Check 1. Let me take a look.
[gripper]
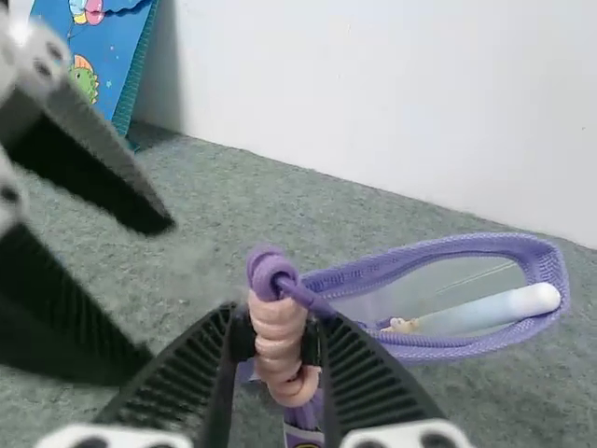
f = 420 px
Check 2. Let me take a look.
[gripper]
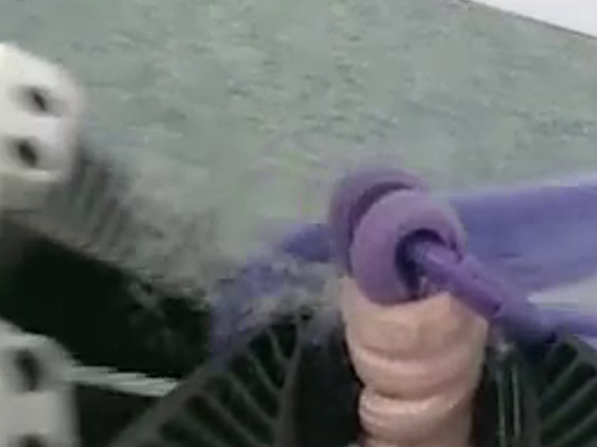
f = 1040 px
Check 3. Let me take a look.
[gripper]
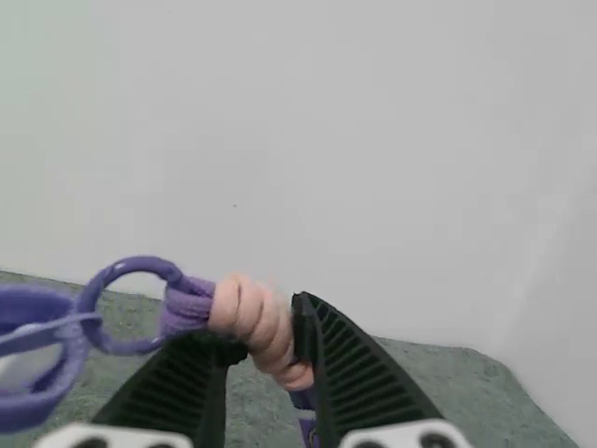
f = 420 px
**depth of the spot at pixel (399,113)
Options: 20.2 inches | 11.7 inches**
20.2 inches

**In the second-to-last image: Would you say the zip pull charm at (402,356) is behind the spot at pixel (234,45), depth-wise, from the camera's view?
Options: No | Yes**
No

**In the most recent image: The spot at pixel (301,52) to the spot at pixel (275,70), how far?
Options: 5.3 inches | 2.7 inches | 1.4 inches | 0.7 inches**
1.4 inches

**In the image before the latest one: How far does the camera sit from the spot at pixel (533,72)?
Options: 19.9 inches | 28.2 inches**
19.9 inches

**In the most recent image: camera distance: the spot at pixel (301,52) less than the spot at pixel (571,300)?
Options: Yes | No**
Yes

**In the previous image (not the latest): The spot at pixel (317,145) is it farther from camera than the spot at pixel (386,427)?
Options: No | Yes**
Yes

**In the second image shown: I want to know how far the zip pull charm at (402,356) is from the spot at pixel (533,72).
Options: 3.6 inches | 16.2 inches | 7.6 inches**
16.2 inches

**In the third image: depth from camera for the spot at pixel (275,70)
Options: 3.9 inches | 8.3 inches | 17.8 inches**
17.8 inches

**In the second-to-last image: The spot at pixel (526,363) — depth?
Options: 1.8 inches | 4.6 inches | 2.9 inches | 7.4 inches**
4.6 inches

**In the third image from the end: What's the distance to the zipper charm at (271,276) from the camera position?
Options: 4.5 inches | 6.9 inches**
4.5 inches

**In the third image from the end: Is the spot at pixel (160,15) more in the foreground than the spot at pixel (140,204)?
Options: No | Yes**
No

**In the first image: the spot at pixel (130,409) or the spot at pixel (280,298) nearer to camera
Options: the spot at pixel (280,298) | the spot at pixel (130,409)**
the spot at pixel (130,409)

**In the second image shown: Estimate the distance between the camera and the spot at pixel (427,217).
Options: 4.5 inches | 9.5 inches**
4.5 inches

